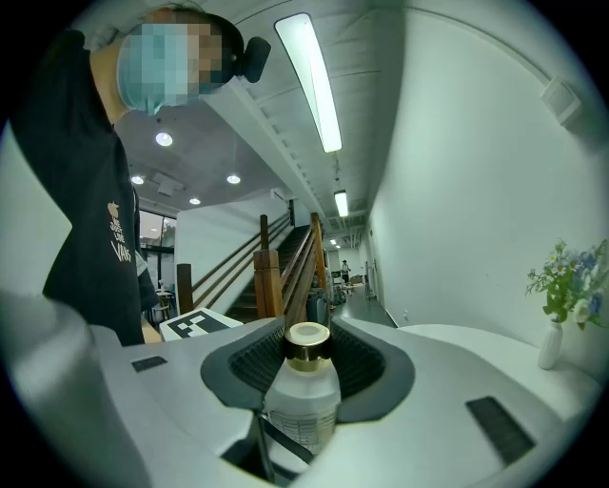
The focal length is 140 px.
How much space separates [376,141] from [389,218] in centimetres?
118.0

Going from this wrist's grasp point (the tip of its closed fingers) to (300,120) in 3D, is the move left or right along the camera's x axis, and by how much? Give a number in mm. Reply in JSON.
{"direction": "left", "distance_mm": 73}

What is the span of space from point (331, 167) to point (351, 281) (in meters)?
4.091

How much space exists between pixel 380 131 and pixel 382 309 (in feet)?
12.669

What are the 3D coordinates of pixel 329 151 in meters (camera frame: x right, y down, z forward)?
(0.255, -1.053, 1.437)

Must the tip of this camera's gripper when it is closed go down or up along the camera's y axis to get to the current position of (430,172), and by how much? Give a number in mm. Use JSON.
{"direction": "up", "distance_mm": 535}

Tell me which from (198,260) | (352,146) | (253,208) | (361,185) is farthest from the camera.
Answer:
(253,208)

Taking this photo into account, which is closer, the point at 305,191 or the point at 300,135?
the point at 300,135

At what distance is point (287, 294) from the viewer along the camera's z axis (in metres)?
1.586

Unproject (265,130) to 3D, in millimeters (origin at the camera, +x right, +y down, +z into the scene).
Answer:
(-426, -1164, 1200)

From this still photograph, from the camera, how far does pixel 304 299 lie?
93.41 inches

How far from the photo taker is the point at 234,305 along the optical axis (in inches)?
101.99

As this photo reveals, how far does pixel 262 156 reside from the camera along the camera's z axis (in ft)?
5.172

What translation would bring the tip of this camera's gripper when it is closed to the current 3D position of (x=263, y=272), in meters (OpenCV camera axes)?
(-0.367, 0.180, 1.075)

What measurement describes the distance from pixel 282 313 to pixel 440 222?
4.656ft

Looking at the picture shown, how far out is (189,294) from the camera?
1.762m

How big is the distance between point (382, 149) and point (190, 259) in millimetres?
3340

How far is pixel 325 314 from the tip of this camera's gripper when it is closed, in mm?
3125

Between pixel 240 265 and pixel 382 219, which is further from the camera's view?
pixel 240 265

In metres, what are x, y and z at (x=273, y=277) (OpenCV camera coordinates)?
(-0.283, 0.281, 1.182)

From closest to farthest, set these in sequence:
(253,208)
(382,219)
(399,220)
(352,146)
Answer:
(399,220) → (352,146) → (382,219) → (253,208)

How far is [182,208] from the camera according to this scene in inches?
100.99

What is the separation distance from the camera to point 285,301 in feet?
4.866

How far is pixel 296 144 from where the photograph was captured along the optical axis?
176.9 centimetres

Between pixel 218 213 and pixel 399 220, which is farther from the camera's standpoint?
pixel 218 213

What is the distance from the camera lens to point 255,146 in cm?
138.0

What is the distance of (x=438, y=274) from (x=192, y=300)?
9.759ft
